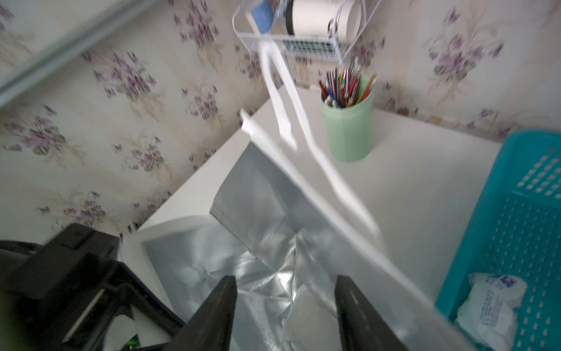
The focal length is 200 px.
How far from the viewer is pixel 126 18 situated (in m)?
0.42

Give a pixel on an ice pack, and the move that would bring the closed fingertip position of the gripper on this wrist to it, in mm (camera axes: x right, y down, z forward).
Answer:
(488,306), offset (254, 102, 147)

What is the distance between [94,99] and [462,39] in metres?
0.80

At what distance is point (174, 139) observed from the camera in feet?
2.07

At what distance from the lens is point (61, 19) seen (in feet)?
1.27

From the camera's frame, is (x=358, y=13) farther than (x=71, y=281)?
Yes

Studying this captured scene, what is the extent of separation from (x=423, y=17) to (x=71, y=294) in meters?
0.61

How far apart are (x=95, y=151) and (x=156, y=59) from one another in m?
0.27

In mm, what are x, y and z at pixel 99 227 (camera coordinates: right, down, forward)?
(-551, 149, 589)

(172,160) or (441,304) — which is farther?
(172,160)

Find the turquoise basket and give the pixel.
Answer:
(516, 213)

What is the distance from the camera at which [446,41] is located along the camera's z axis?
39.4cm

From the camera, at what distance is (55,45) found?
0.38 metres

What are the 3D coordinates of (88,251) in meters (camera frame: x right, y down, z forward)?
(-0.121, 0.045, 0.122)

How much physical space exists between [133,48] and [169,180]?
1.190ft

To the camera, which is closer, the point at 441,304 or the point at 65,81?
the point at 441,304

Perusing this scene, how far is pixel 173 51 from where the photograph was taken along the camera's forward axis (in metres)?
0.54

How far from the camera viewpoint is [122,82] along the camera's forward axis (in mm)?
490

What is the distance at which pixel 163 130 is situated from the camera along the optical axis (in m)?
0.60
